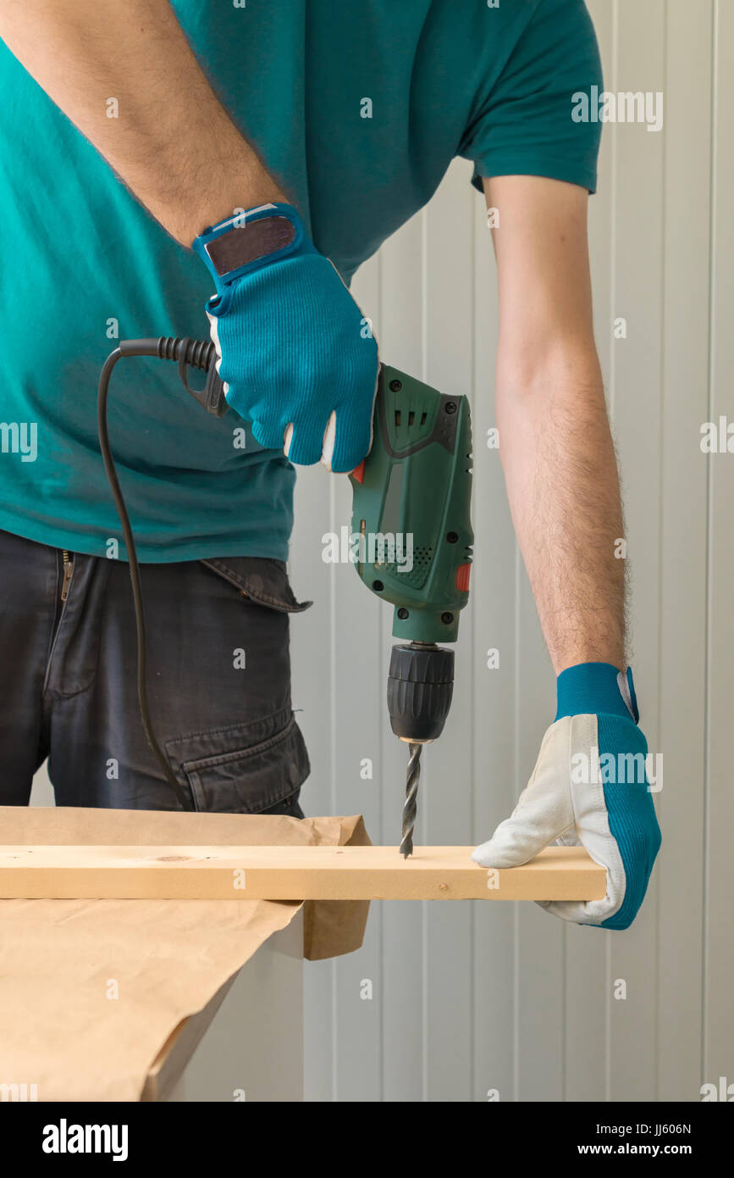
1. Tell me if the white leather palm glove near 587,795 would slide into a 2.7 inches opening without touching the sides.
nope
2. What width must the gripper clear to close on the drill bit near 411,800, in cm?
I'd estimate 0.8 centimeters.
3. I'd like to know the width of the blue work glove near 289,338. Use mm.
Looks like 104 millimeters.
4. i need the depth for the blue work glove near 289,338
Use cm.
It's roughly 87.1 centimeters from the lens.
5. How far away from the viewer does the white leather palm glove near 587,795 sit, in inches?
The camera is 36.1 inches from the white leather palm glove near 587,795.
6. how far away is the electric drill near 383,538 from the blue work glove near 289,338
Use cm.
approx 15.6 centimeters
